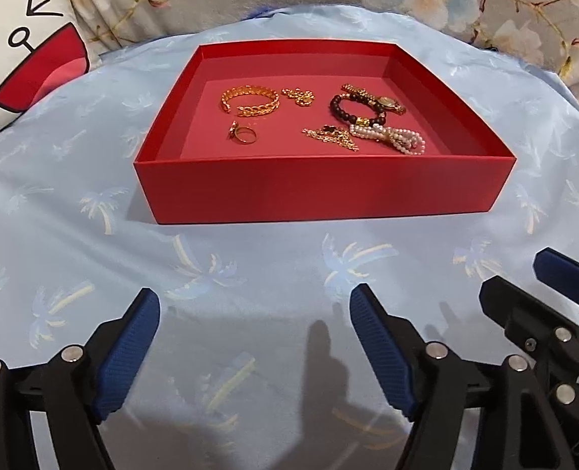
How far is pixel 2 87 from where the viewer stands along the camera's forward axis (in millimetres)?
255

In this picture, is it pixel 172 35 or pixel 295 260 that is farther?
pixel 172 35

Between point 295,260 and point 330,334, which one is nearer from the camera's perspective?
point 330,334

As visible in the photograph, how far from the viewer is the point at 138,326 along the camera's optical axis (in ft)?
0.284

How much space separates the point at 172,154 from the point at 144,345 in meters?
0.162

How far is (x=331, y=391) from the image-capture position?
0.125m

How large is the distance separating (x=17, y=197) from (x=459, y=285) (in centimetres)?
34.7

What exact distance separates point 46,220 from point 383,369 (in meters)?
0.237

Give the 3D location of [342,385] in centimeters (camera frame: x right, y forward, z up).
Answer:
(2.5, 12.7, -6.8)

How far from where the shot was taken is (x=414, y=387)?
2.68 inches

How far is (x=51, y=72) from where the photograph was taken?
1.037ft

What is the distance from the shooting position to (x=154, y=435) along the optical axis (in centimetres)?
10.5

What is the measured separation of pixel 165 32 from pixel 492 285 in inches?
22.73

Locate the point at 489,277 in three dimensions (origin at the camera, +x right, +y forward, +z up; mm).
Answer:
(127, 166, -29)

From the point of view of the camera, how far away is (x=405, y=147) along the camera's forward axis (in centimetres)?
24.2

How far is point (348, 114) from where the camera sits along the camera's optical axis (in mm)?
265

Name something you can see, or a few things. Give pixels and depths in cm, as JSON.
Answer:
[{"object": "pale blue palm-print bedspread", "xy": [0, 242], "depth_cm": 16.3}, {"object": "shallow red cardboard tray", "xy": [322, 191], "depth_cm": 17.4}]
